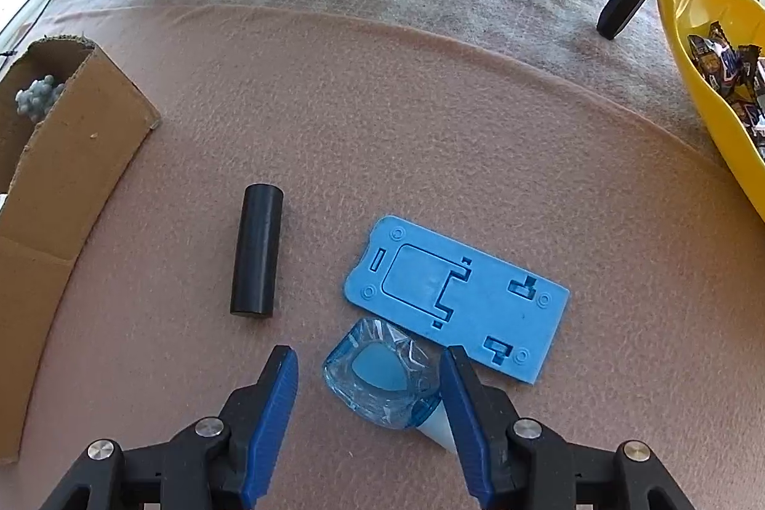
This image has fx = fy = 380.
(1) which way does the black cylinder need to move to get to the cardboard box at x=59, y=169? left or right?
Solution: left
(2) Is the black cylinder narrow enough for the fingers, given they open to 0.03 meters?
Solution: Yes
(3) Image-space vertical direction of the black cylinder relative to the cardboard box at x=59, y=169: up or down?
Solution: down
